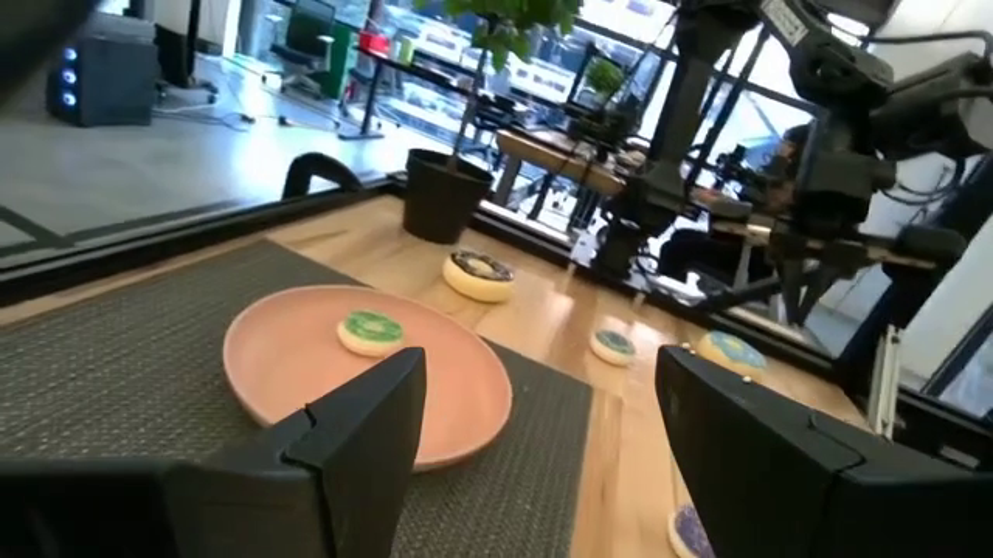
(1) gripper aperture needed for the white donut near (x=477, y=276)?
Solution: 8.1 cm
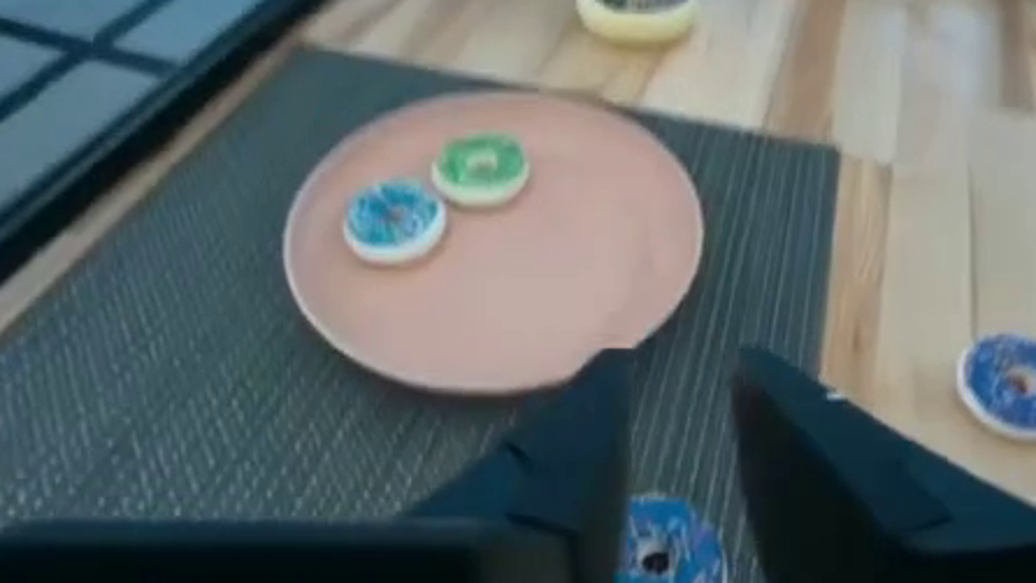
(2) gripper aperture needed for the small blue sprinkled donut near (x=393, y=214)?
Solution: 4.8 cm
